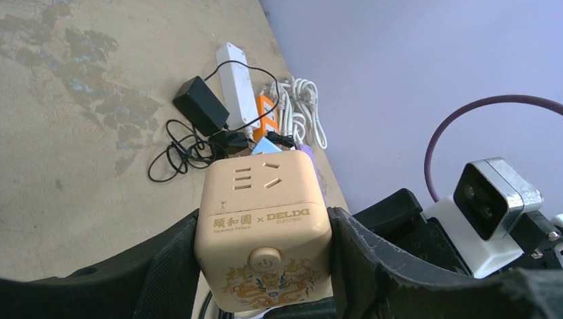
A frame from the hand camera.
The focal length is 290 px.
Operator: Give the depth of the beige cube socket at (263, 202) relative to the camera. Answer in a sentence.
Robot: The distance between the lens and the beige cube socket at (263, 202) is 11.1 cm.
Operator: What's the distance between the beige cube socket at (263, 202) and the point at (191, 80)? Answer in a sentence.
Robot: The estimated distance from the point at (191, 80) to the beige cube socket at (263, 202) is 34.3 cm.
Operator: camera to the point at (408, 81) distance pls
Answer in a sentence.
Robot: The point at (408, 81) lies at roughly 72.8 cm from the camera.
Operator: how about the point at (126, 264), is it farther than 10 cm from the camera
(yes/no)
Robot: no
